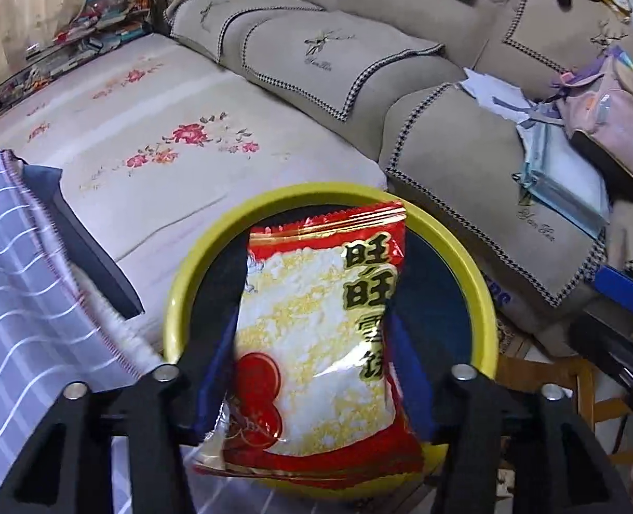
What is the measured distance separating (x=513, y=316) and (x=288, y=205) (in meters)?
0.87

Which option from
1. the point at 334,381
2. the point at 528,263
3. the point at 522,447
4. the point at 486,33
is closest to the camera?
the point at 522,447

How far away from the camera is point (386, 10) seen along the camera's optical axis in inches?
40.95

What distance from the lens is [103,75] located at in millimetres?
1231

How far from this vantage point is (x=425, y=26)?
971 millimetres

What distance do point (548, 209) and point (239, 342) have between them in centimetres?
74.2

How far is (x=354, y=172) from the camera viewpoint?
916mm

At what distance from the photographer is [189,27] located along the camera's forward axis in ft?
3.92

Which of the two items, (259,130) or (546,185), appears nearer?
(546,185)

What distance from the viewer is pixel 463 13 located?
2.798ft

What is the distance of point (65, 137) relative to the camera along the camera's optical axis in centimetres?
96.8

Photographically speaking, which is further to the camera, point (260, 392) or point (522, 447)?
point (260, 392)

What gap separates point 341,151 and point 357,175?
0.380 feet

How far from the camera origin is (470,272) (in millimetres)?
226

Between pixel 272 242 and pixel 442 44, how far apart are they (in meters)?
1.24

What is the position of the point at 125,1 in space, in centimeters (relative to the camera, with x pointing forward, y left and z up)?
(141.3, 136.8, 179.6)

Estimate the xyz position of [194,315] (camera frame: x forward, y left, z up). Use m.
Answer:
(0.207, 0.083, -0.041)

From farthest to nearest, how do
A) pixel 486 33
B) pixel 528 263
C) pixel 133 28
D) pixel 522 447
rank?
1. pixel 133 28
2. pixel 486 33
3. pixel 528 263
4. pixel 522 447

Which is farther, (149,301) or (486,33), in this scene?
(486,33)

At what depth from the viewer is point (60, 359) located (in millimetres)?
134

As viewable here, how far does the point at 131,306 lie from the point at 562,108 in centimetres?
111.6

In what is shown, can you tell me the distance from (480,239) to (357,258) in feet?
2.45

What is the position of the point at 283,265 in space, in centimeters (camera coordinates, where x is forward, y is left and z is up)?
(11.8, 1.2, -0.3)
